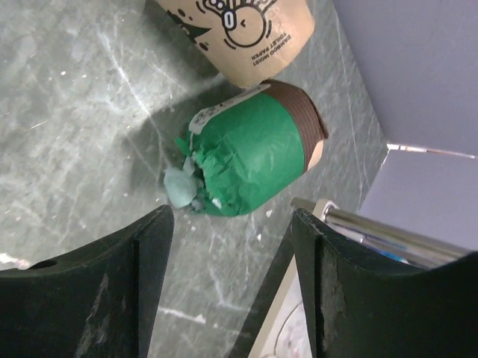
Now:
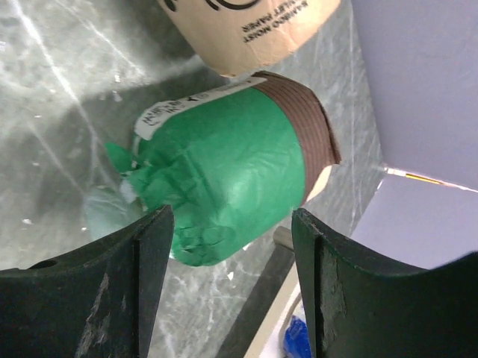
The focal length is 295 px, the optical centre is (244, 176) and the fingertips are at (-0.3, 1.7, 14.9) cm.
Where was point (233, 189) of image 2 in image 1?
[255, 159]
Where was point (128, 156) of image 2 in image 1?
[187, 145]
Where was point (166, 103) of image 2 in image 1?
[206, 109]
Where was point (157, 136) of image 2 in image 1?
[204, 131]
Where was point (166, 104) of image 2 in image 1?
[206, 110]
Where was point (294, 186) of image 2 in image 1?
[296, 155]
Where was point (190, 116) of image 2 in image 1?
[224, 116]
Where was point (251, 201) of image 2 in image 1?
[267, 166]
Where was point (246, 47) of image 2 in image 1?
[254, 68]
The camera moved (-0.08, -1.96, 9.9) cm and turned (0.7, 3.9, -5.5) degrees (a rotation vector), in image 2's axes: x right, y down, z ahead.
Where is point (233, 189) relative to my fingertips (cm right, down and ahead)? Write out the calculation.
Match in image 1: (255, 159)
Lens distortion: small
With the camera's turn undone = (255, 159) rotated by (-0.7, -3.9, 5.5) degrees = (236, 163)
Disparity in y = 163 - 189 = -26 px
Pixels from centre = 163 - 176 = -13 px
Depth = (focal length * move down - pixels from centre * move ahead) / disparity = (295 * (-1.96) - (-13) * 9.9) / (-26) = (-578.2 - (-128.7)) / (-26) = -449.5 / (-26) = 17.3 cm
Right of the camera = (x - centre x) * depth / focal length = (233 - 244) * 17.3 / 295 = -0.6 cm
Down from the camera = (y - centre y) * depth / focal length = (189 - 176) * 17.3 / 295 = 0.8 cm
From the fingertips = (right, down, depth) - fingertips = (-0.6, 0.8, 17.3) - (-0.3, 1.7, 14.9) = (-0.3, -0.9, 2.4) cm
If I closed now, would that point be between the fingertips? no
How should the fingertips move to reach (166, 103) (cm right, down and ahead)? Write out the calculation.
Match in image 1: (206, 109)
Lens distortion: small
With the camera's turn undone = (206, 109) rotated by (-0.7, -3.9, 5.5) degrees = (192, 108)
Disparity in x = 192 - 166 = 26 px
Pixels from centre = 192 - 244 = -52 px
Depth = (focal length * move right - pixels from centre * move ahead) / disparity = (295 * (-0.08) - (-52) * 9.9) / 26 = (-23.6 - (-514.8)) / 26 = 491.2 / 26 = 18.9 cm
Right of the camera = (x - centre x) * depth / focal length = (166 - 244) * 18.9 / 295 = -5.0 cm
Down from the camera = (y - centre y) * depth / focal length = (103 - 176) * 18.9 / 295 = -4.7 cm
From the fingertips = (right, down, depth) - fingertips = (-5.0, -4.7, 18.9) - (-0.3, 1.7, 14.9) = (-4.7, -6.4, 4.0) cm
If I closed now, would that point be between the fingertips? no
